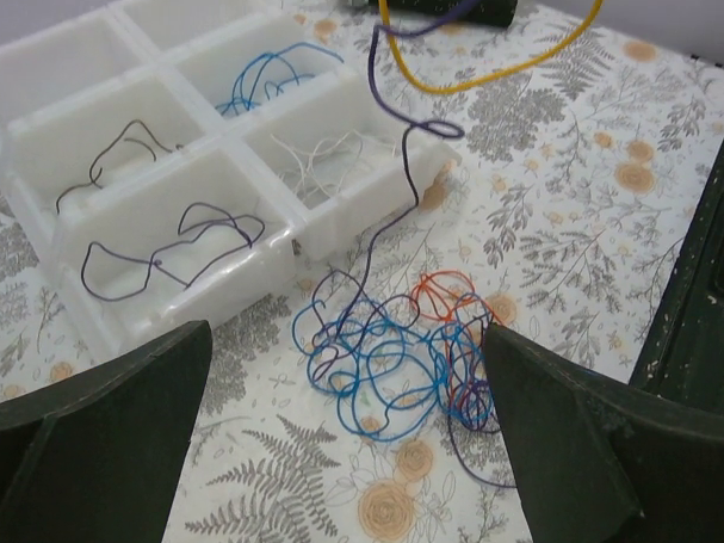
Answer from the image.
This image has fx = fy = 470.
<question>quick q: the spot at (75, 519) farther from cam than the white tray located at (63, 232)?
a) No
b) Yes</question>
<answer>a)</answer>
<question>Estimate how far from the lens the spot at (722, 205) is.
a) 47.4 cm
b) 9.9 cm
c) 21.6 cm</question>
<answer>a)</answer>
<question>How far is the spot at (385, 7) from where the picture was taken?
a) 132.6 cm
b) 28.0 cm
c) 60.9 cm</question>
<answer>c)</answer>
